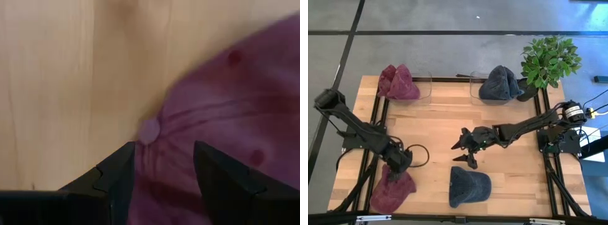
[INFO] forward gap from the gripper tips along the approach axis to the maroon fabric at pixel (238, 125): 2.6 centimetres
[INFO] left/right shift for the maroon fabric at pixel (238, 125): Right 5.5 centimetres
